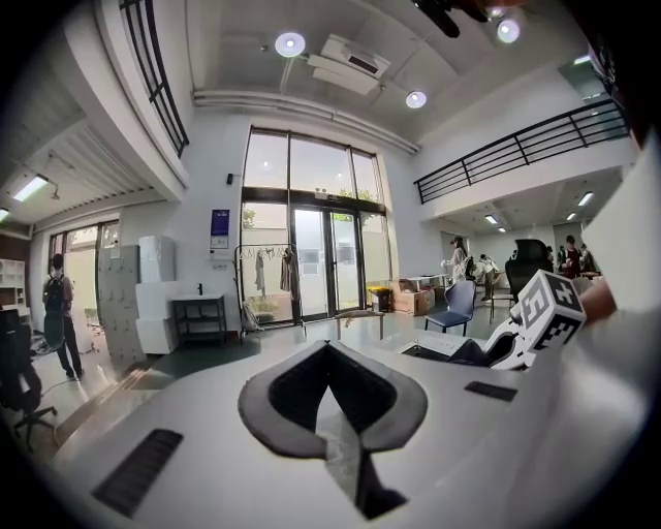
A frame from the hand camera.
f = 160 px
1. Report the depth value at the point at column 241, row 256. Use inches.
Around 97.5 in.
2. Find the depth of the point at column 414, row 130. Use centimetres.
The depth is 366.4 cm.
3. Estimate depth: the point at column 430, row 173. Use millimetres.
The depth is 3694 mm.
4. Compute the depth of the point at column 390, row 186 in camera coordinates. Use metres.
About 3.745 m from the camera.
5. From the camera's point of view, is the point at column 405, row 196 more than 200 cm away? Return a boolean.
true
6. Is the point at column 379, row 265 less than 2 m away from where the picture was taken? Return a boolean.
false
